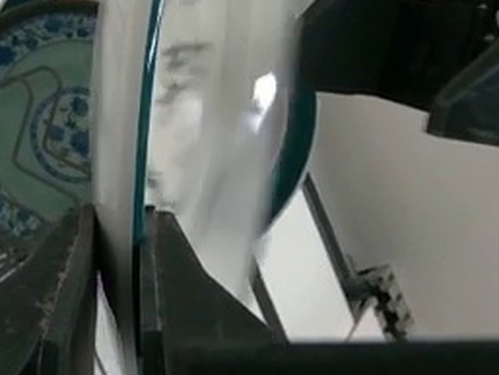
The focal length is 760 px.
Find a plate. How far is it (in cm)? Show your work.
Pixel: (16, 140)
Edge pixels: (11, 246), (19, 7)
Size in the image = sqrt((19 - 11)^2 + (246 - 7)^2) = 239 px
True size ≈ 13.7 cm
Depth = focal length * true size / size in the image = 760 * 13.7 / 239 = 43.6 cm
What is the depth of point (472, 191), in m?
1.008
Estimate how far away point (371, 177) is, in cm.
107.7
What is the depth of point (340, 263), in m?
1.077
